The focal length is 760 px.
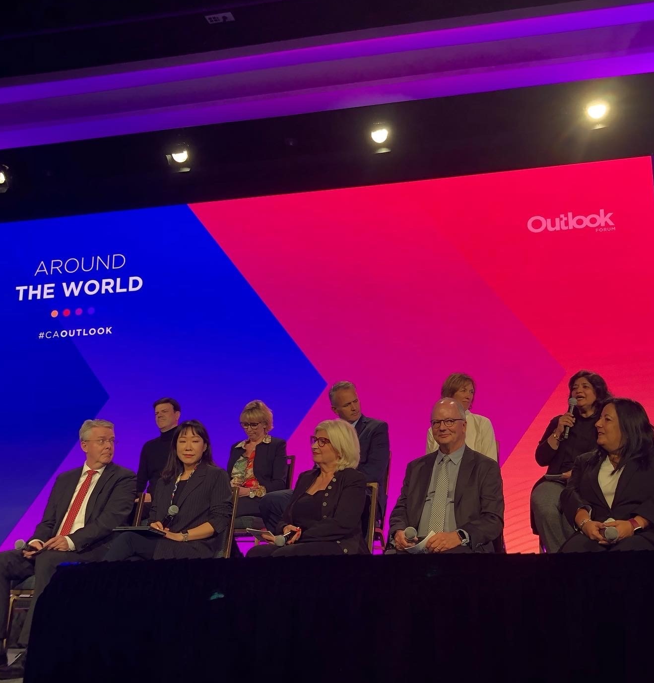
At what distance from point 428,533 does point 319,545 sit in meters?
0.48

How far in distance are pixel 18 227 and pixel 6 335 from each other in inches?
35.8

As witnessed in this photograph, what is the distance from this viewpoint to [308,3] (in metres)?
4.68

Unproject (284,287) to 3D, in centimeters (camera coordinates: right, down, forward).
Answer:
(-32, -40, 565)

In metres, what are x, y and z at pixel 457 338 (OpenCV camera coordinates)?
(0.90, -0.02, 5.24)

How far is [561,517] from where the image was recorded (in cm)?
377

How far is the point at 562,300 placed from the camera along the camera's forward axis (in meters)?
5.12

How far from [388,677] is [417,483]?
1.48m

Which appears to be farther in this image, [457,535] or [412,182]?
[412,182]

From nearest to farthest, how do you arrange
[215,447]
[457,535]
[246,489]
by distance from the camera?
[457,535], [246,489], [215,447]

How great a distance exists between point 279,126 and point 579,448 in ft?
10.6

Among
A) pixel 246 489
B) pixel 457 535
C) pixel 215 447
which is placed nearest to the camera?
pixel 457 535

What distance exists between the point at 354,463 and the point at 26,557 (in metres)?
1.74

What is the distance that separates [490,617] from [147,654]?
0.97m

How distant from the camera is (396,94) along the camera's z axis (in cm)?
551

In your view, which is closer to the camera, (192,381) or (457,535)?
(457,535)

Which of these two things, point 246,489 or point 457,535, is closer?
point 457,535

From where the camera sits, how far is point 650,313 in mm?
4938

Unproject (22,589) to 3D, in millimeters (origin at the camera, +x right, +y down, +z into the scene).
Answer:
(-1526, 1241, 3773)

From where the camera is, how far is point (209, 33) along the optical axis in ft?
16.0

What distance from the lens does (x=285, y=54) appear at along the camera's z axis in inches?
204

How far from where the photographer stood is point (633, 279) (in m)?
5.01

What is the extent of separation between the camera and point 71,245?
6100mm
